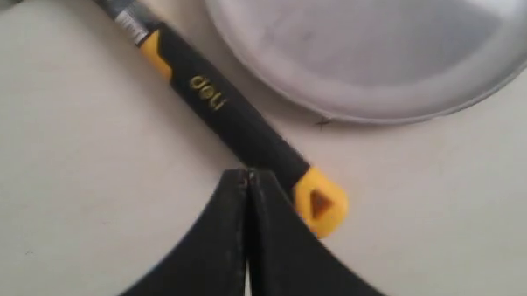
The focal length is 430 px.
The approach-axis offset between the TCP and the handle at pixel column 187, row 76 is 0.156 m.
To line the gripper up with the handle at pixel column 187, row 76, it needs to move 0.039 m to the left.
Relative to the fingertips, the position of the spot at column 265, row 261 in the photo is lower.
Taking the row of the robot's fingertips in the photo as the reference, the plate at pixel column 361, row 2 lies above it.
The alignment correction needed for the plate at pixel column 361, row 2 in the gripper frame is 0.078 m to the right and 0.023 m up.
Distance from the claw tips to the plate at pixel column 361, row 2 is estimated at 0.213 m.
